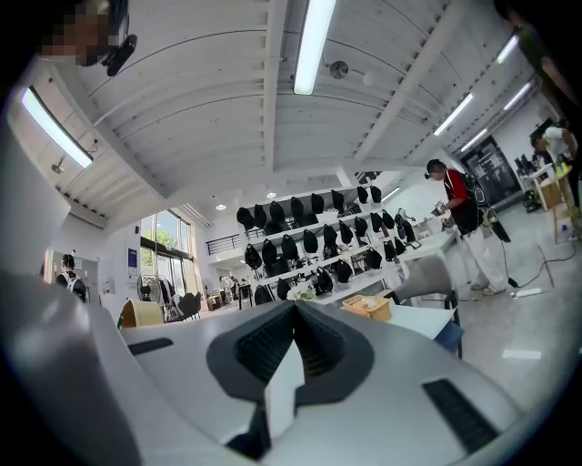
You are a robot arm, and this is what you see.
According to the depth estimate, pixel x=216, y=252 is 6.77 m from the camera.
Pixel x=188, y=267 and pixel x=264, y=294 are 6.20 m apart.
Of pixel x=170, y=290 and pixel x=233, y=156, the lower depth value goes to pixel x=233, y=156.
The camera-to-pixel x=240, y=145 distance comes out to 1.73 m.
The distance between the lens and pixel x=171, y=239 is 4.57 m.
